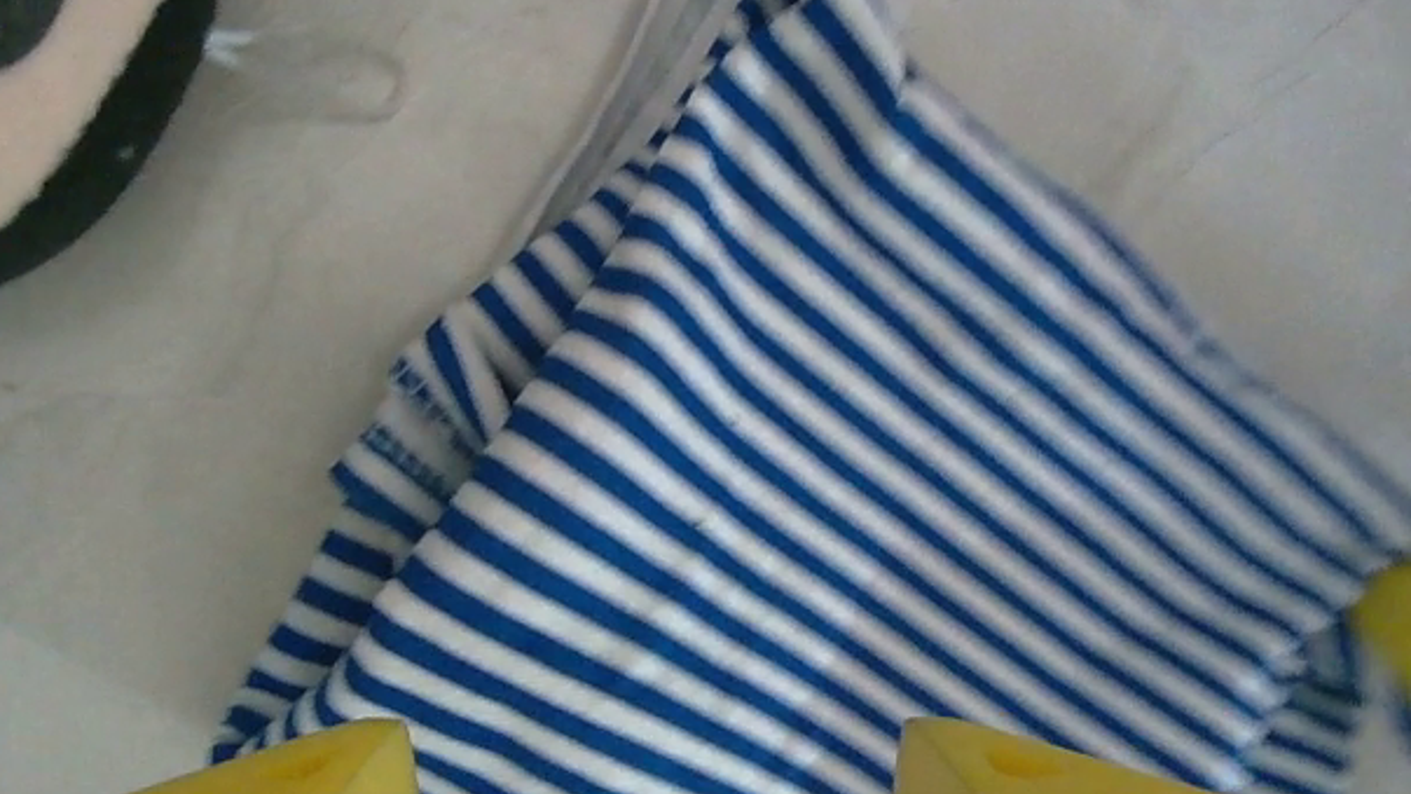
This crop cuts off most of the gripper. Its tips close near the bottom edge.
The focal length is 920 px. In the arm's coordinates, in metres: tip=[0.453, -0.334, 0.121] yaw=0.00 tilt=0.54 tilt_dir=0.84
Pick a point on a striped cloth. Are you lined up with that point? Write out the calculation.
Striped cloth: at (827, 441)
Spot straight below the gripper: (509, 611)
Offset right in the image ≈ 0.064 m
Offset up in the image ≈ 0.026 m
Image right, in the arm's axes = (cos(yaw), sin(yaw)) = (cos(0.00), sin(0.00)) = (1.000, 0.000)
Image up, in the arm's axes = (-sin(yaw), cos(yaw)) = (0.000, 1.000)
Move = offset right * image right + offset up * image up = 0.064 * (1.000, 0.000) + 0.026 * (0.000, 1.000) = (0.064, 0.026) m
New position = tip + move = (0.453, -0.334) + (0.064, 0.026) = (0.517, -0.308) m
Distance to move = sqrt(0.064^2 + 0.026^2) = 0.069 m
Lined up (within 0.02 m)? 0.069 >= 0.02, so no
